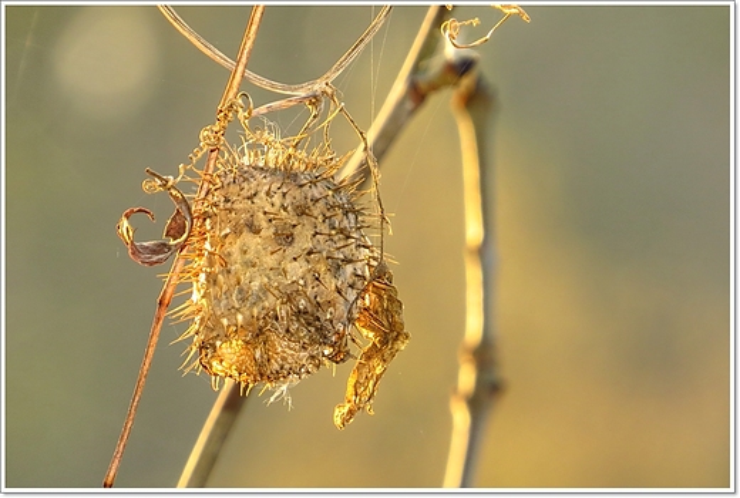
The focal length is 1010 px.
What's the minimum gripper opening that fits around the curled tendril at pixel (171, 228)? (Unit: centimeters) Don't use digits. one centimetre
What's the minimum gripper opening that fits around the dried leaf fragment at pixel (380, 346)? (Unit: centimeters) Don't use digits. one centimetre
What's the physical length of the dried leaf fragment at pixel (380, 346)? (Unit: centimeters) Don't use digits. three centimetres
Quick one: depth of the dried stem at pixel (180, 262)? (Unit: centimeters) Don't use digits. eighteen centimetres
